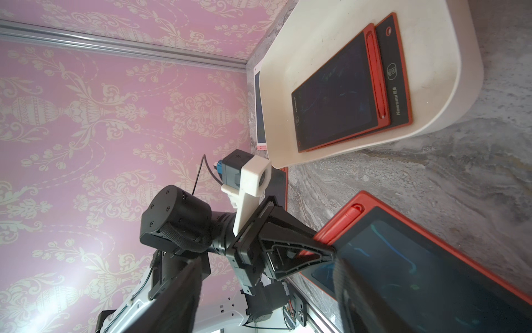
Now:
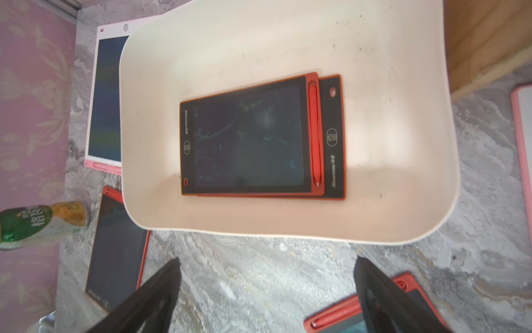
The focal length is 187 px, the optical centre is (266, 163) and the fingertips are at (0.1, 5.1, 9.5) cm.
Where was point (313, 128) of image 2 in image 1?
[373, 71]
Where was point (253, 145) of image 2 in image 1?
[334, 103]
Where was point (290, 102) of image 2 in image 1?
[355, 58]
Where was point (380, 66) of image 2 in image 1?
out of view
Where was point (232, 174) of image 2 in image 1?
[324, 129]
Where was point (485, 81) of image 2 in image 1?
out of view
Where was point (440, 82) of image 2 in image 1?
out of view
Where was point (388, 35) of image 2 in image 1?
out of view
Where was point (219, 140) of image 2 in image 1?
[313, 109]
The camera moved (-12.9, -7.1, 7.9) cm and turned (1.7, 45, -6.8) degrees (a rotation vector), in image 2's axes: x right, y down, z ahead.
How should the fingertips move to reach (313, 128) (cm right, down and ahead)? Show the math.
In image 1: (373, 71)
Lens distortion: small
With the camera's turn undone = (373, 71) rotated by (-1.7, -45, 6.8) degrees = (224, 91)
Shift in x = 224 - 313 = -89 px
Pixels from centre = 224 - 266 = -42 px
Depth = (focal length × move right - pixels from centre × move ahead) / shift = (187 × (-12.9) - (-42) × 7.9) / (-89) = (-2412.3 - (-331.8)) / (-89) = -2080.5 / (-89) = 23.4 cm
Right of the camera ≈ 5.9 cm
Down from the camera ≈ -4.0 cm
From the fingertips = (right, down, depth) - fingertips = (5.9, -4.0, 23.4) - (0.1, 5.1, 9.5) = (5.8, -9.1, 13.9) cm
Is that point where the fingertips would close? no
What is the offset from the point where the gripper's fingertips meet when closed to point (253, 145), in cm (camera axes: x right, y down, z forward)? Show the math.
In image 1: (334, 103)
Lens distortion: small
With the camera's turn undone = (334, 103) rotated by (-1.7, -45, 6.8) degrees = (186, 107)
Shift in x = 186 - 253 = -67 px
Pixels from centre = 186 - 266 = -80 px
Depth = (focal length × move right - pixels from centre × move ahead) / shift = (187 × (-12.9) - (-80) × 7.9) / (-67) = (-2412.3 - (-632)) / (-67) = -1780.3 / (-67) = 26.6 cm
Right of the camera ≈ -1.8 cm
Down from the camera ≈ -2.4 cm
From the fingertips = (right, down, depth) - fingertips = (-1.8, -2.4, 26.6) - (0.1, 5.1, 9.5) = (-1.9, -7.5, 17.1) cm
Is that point where the fingertips would close? no
